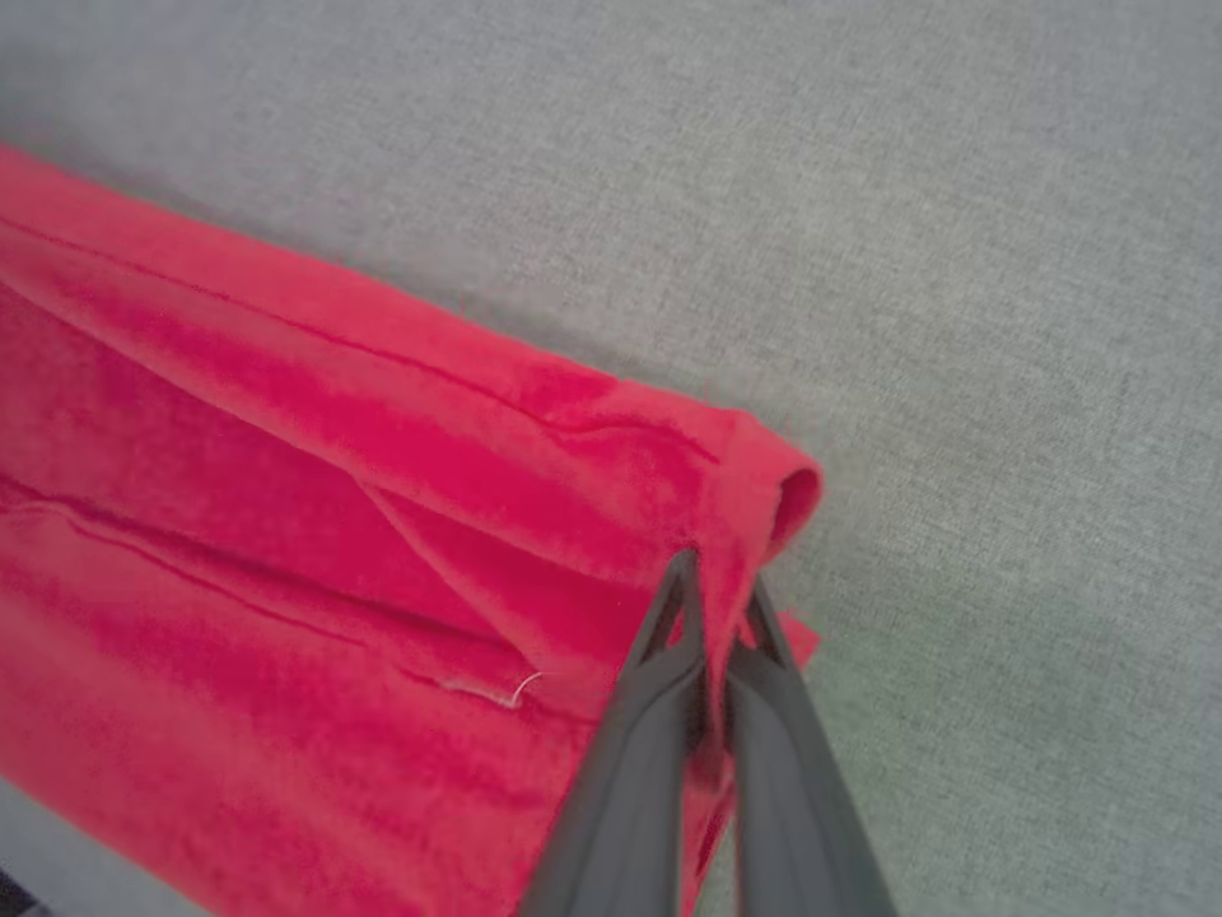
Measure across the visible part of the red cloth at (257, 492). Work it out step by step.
Actual span ~ 16.1 cm
Edges: (105, 843), (353, 274)
Apparent span = sqrt((353 - 105)**2 + (843 - 274)**2) = 621 px
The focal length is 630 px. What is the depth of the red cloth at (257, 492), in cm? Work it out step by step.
Depth = focal length * actual span / apparent span = 630 * 16.1 / 621 = 16.3 cm
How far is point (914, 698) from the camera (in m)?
0.159
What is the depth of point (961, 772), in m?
0.155
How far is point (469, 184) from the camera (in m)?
0.198
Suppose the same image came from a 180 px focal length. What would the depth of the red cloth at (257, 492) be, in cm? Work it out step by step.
Depth = focal length * actual span / apparent span = 180 * 16.1 / 621 = 4.7 cm
